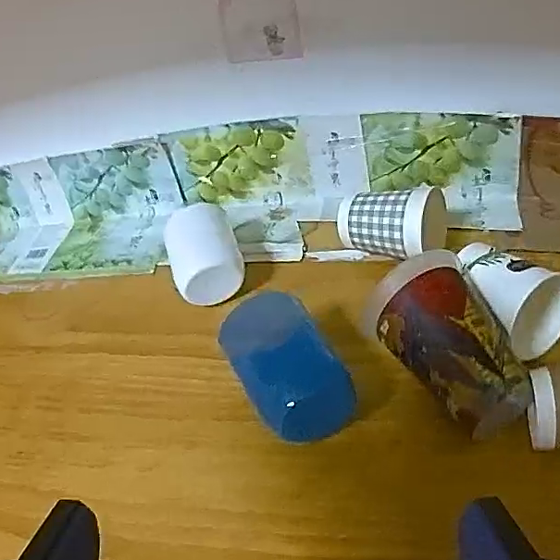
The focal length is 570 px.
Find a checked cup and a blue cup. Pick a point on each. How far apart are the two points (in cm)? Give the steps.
Checked cup: at (387, 219), depth ≈ 46.6 cm
Blue cup: at (287, 380), depth ≈ 37.2 cm
Offset across the image ≈ 15.5 cm
Depth offset = 46.6 − 37.2 = 9.4 cm
Total distance = √(offset across the image² + depth offset²) = √(15.5² + 9.4²) = 18.1 cm
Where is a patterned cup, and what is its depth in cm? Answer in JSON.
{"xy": [444, 342], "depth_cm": 35.1}
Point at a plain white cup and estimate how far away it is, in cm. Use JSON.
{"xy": [202, 255], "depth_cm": 48.1}
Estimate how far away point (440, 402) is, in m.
0.363
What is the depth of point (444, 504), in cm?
34.2
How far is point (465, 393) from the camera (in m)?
0.341
